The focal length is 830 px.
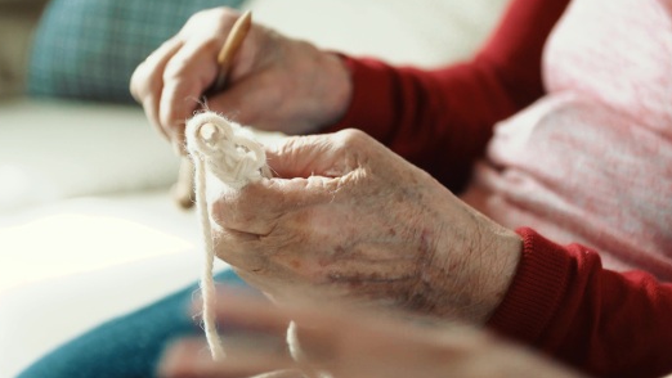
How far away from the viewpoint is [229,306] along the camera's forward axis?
636mm

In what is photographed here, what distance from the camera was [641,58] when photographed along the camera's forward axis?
0.72 meters

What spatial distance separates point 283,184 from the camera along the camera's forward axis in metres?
0.47

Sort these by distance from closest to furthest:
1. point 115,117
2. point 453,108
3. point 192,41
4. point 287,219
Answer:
1. point 287,219
2. point 192,41
3. point 453,108
4. point 115,117

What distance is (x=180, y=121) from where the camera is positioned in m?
0.67

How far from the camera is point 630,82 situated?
73 centimetres

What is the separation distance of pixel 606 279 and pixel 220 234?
0.87ft

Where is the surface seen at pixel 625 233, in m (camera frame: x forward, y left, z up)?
(0.69, -0.24, -0.04)

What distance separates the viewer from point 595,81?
2.50ft

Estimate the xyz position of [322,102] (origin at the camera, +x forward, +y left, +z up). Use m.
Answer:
(0.79, 0.01, 0.08)

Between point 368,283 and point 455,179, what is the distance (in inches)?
16.6

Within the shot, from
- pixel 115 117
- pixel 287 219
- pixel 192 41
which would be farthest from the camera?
pixel 115 117

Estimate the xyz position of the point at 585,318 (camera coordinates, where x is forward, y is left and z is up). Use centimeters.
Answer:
(55, -17, -9)

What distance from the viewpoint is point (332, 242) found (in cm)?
48

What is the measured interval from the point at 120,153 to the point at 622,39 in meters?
0.74

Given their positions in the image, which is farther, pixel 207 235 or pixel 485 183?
pixel 485 183

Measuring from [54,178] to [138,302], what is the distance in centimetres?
38

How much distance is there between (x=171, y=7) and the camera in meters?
1.35

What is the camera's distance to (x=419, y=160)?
875 millimetres

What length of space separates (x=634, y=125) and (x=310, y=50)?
0.98 ft

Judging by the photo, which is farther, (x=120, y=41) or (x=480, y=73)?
(x=120, y=41)

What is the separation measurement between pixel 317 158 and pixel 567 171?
1.04 ft

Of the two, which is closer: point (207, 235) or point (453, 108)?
point (207, 235)
